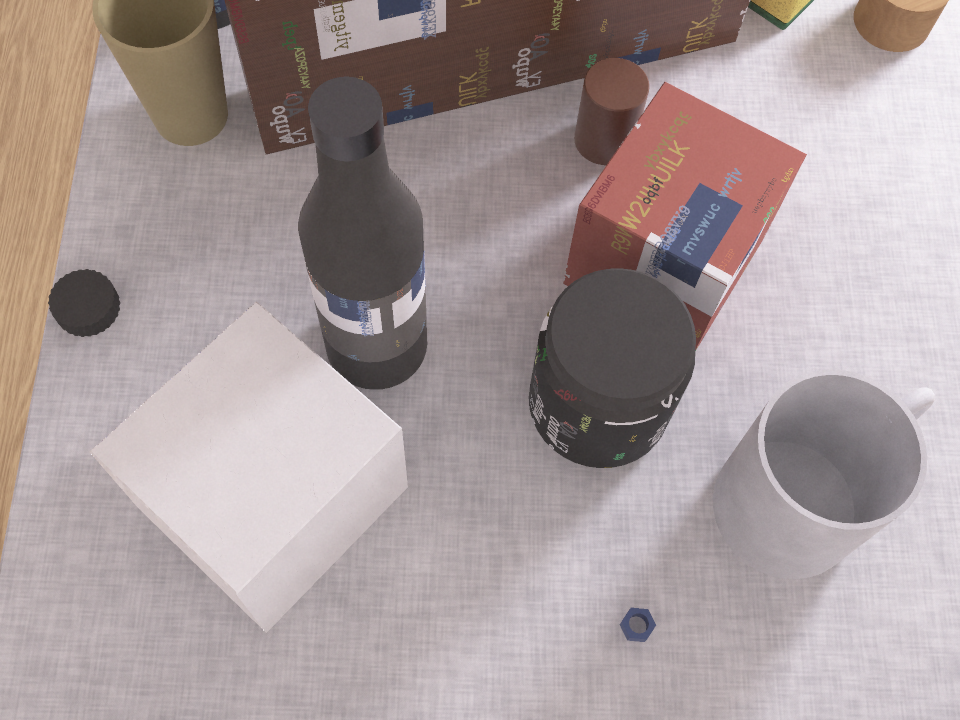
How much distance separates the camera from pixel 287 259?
2.289 ft

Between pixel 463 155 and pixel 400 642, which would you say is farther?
pixel 463 155

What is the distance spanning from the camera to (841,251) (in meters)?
0.711

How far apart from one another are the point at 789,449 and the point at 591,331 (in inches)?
6.21

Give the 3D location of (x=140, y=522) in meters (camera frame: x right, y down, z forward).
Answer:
(-0.187, 0.089, 0.629)

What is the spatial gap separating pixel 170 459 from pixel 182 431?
0.048 ft

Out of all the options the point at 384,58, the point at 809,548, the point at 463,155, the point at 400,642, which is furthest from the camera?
the point at 463,155

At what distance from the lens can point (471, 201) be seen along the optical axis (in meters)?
0.718

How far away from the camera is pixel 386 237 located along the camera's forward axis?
1.725ft

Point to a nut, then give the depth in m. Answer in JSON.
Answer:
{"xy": [645, 617], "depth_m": 0.609}

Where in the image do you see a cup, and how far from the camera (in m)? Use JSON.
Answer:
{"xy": [171, 71], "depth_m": 0.649}

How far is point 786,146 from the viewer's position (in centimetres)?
62.9

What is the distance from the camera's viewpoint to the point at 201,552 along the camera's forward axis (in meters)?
0.526

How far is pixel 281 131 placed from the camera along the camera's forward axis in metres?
0.710

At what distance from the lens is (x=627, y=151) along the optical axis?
24.62 inches

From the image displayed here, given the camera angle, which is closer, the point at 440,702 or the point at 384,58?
the point at 440,702

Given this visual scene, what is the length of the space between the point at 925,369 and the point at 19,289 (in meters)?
1.174

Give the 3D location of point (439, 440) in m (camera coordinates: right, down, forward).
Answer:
(-0.023, 0.046, 0.653)

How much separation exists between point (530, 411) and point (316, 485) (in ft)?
0.520
